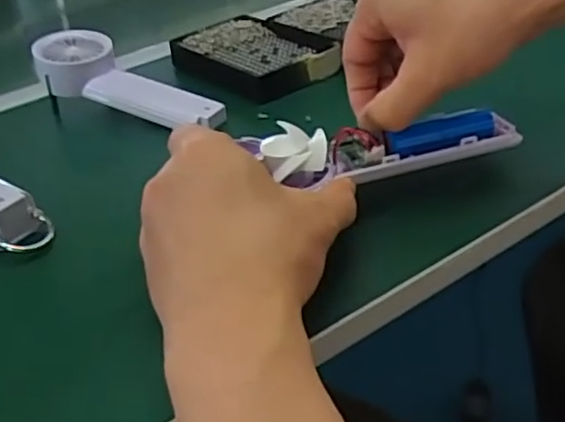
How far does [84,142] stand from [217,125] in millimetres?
110

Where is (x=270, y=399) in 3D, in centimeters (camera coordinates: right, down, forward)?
(-0.4, 6.5, 23.0)

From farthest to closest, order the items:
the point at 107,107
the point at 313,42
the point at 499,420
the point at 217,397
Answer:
the point at 499,420 > the point at 313,42 > the point at 107,107 > the point at 217,397

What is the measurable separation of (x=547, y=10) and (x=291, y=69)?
0.789ft

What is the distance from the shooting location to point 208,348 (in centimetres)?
24.8

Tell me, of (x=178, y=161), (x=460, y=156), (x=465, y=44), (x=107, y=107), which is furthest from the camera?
(x=107, y=107)

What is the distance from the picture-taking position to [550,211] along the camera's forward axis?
39.8 centimetres

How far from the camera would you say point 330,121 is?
55.3 centimetres

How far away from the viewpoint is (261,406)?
0.23 metres

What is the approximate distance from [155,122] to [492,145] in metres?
0.25

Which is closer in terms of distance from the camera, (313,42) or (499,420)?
(313,42)

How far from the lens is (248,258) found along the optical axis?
27.6 centimetres

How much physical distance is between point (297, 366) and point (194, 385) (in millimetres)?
38

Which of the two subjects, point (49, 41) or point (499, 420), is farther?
point (499, 420)

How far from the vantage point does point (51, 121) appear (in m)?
0.56

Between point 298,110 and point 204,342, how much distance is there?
1.056 ft

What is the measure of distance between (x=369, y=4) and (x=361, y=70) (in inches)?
1.88

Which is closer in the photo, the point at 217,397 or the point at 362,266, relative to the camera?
the point at 217,397

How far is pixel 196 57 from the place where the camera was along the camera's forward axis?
0.60 m

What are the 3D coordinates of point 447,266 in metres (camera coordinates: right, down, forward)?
(0.087, 0.029, 0.359)

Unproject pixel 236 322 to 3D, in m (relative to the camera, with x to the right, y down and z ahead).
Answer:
(-0.017, 0.042, 0.252)

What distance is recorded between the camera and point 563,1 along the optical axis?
0.34 m

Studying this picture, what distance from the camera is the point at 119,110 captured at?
530 millimetres
